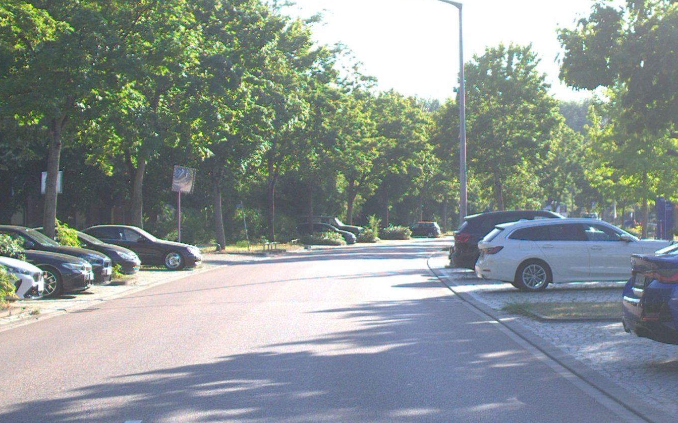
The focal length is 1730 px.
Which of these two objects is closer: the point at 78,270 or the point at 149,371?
the point at 149,371

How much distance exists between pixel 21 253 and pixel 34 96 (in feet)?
40.0

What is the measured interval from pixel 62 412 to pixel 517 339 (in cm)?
897

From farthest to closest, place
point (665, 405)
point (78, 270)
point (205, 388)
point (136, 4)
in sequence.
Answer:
point (136, 4)
point (78, 270)
point (205, 388)
point (665, 405)

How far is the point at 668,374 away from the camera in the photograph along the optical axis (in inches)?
647

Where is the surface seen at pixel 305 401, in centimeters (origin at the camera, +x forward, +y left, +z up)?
(1457, 28, -159)

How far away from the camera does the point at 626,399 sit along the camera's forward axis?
47.8 feet

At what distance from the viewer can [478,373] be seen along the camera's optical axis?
17014 mm

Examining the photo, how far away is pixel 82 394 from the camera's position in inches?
610

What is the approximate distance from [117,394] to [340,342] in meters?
6.34

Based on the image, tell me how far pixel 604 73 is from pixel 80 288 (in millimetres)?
15359

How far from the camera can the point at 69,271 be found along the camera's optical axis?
3750cm

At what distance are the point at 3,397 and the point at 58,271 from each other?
73.0 ft

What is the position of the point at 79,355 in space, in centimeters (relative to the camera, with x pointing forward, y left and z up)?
(2057, 308, -170)

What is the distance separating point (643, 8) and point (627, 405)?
11.8 meters

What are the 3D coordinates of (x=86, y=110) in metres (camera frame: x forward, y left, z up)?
(45.27, 6.60, 2.63)

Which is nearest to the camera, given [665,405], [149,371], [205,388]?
[665,405]

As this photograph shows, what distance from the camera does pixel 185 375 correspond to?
1682 centimetres

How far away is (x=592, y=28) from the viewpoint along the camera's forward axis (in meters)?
25.7

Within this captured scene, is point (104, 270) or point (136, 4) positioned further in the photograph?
point (136, 4)

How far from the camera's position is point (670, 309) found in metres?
15.8

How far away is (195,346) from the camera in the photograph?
2097 centimetres
